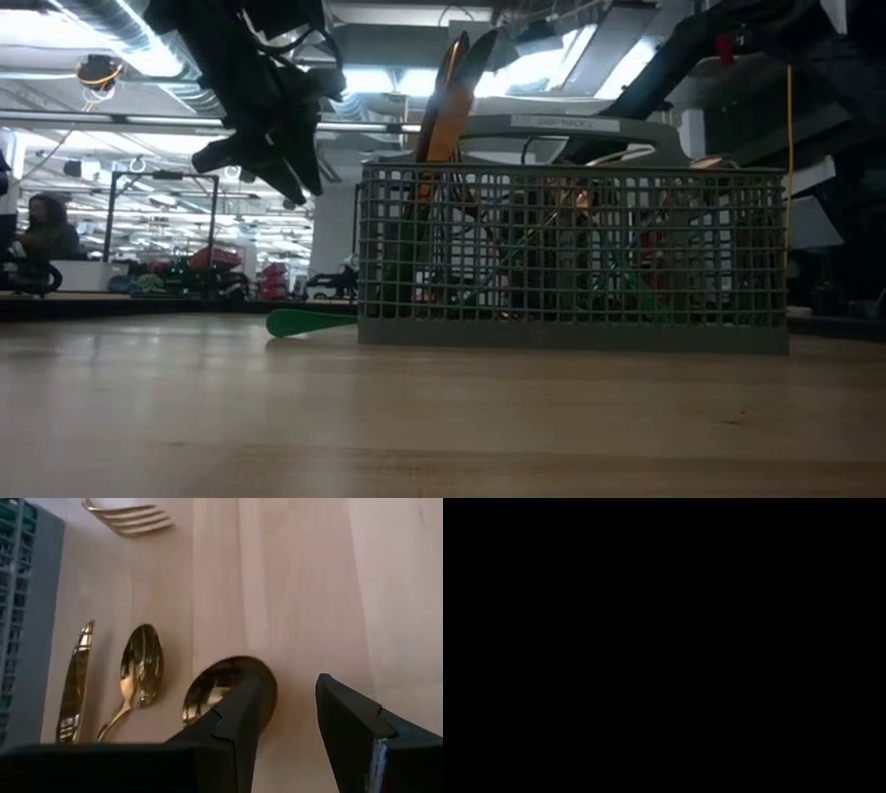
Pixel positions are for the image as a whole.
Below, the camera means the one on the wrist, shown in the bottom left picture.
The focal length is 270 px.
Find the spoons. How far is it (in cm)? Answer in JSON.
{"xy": [141, 673], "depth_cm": 14.7}
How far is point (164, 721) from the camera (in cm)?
15.8
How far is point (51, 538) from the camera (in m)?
0.209
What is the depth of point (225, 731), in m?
0.063
